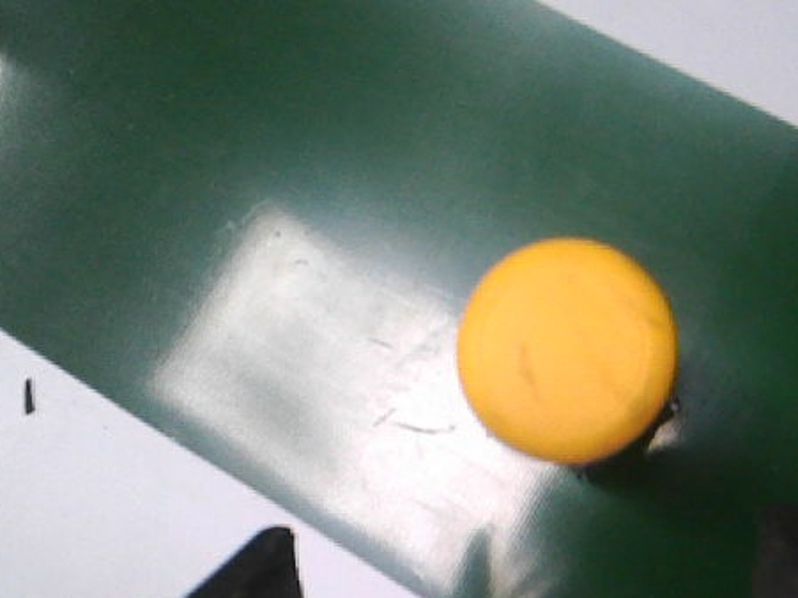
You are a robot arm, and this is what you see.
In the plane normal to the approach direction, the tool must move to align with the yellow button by 0 centimetres right and 3 centimetres up.
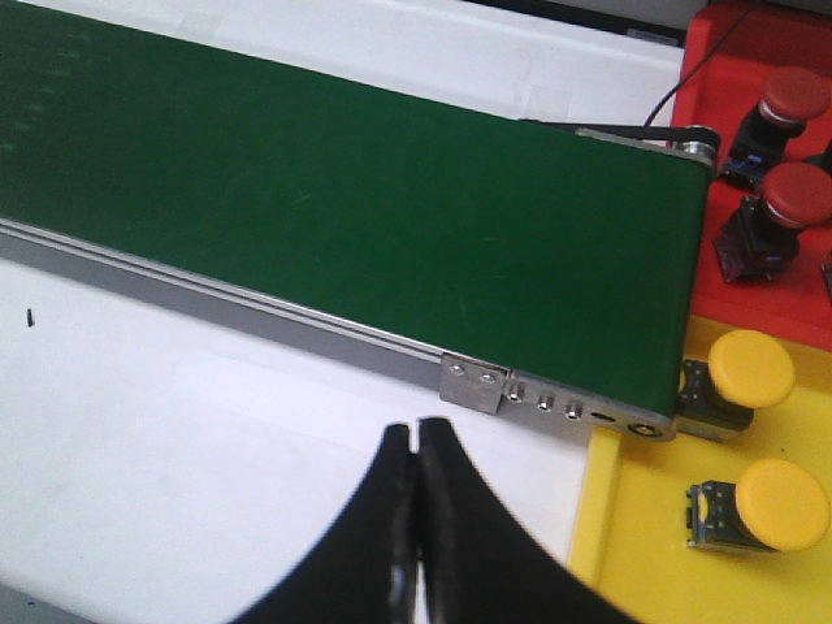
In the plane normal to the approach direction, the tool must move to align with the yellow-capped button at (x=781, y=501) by 15 centimetres right and 10 centimetres down.
